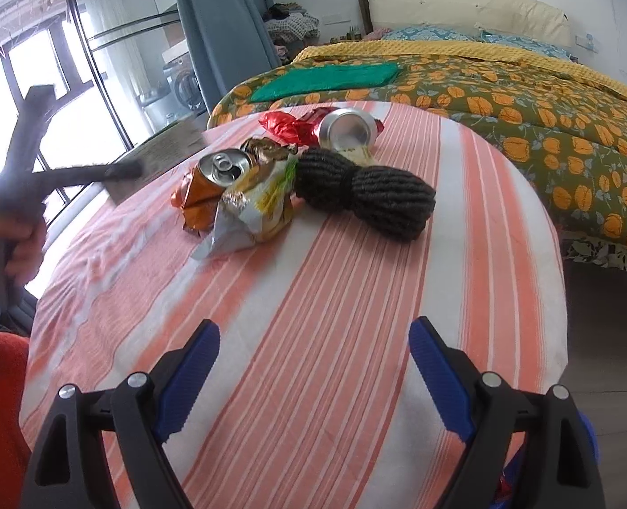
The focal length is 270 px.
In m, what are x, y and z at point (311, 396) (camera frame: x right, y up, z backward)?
(-0.001, -0.073, -0.127)

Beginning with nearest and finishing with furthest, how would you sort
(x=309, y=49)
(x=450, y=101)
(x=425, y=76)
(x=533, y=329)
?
(x=533, y=329), (x=450, y=101), (x=425, y=76), (x=309, y=49)

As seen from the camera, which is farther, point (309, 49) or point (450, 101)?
point (309, 49)

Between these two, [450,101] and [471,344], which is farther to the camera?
[450,101]

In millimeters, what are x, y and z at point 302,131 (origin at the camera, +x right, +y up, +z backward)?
(-12, 136, -282)

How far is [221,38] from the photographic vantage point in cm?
130.7

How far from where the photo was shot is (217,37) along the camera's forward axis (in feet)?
4.22

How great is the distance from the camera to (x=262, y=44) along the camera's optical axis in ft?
5.06

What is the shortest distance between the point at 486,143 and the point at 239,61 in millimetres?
1830

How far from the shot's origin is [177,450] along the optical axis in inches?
4.39

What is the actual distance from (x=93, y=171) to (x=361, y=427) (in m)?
0.26

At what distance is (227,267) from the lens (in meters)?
0.21

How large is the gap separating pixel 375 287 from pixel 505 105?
459 millimetres

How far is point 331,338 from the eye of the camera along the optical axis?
5.88 inches

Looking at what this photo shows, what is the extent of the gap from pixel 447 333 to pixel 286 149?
0.835 ft

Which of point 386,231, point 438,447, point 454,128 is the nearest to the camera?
point 438,447

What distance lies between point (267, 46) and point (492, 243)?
2.13m

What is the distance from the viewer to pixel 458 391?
0.07m

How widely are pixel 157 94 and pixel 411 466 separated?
10.468 ft

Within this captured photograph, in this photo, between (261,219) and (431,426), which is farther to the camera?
(261,219)

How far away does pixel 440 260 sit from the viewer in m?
0.17

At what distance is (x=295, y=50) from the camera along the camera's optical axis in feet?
6.00

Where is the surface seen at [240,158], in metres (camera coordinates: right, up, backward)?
(-0.069, 0.091, -0.241)
